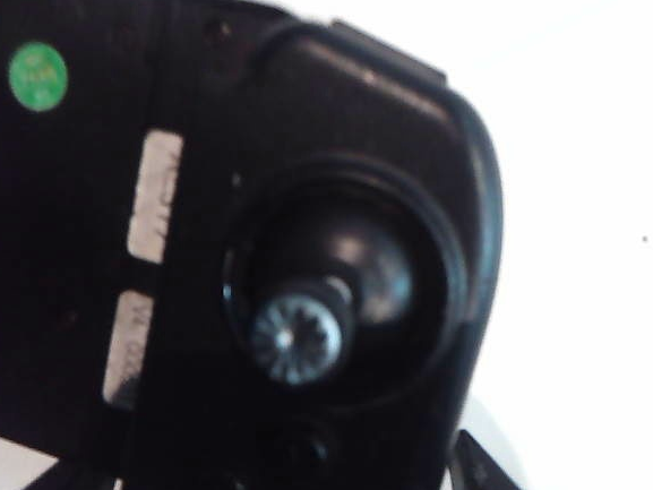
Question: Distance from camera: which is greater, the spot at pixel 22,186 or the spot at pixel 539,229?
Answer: the spot at pixel 539,229

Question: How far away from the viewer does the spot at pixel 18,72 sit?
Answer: 7.3 cm

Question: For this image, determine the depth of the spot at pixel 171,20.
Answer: 6.7 cm

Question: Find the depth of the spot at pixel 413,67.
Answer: 6.3 cm

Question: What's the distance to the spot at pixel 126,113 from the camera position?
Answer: 7.1 cm

